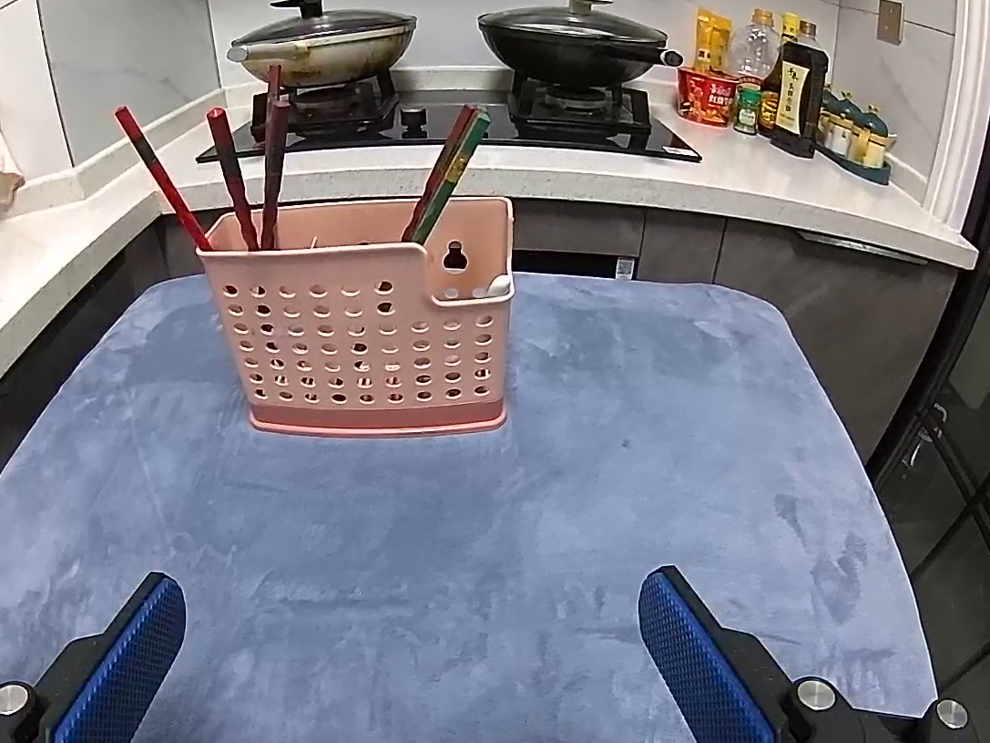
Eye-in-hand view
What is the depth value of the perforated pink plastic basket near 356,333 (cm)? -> The camera is 33.7 cm from the perforated pink plastic basket near 356,333.
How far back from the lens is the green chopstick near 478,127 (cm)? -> Estimated at 24.5 cm.
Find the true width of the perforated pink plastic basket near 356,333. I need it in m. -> roughly 0.180 m
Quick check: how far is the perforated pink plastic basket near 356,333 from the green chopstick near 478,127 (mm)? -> I get 144 mm.
